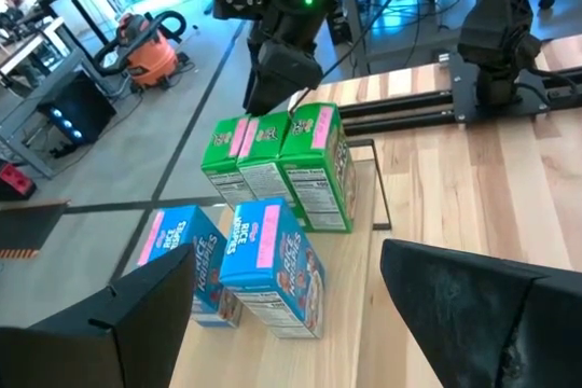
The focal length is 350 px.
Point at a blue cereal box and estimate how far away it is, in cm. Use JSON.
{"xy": [272, 268], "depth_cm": 24.5}
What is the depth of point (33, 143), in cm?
351.5
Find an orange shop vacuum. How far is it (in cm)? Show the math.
Position in the image: (150, 59)
Endpoints: (95, 55), (174, 49)
Size in the image = sqrt((174 - 95)**2 + (55 - 49)**2) = 79 px
Real size ~ 74.7 cm
Depth = focal length * real size / size in the image = 350 * 74.7 / 79 = 330.9 cm
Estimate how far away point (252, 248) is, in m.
0.26
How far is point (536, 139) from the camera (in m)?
0.52
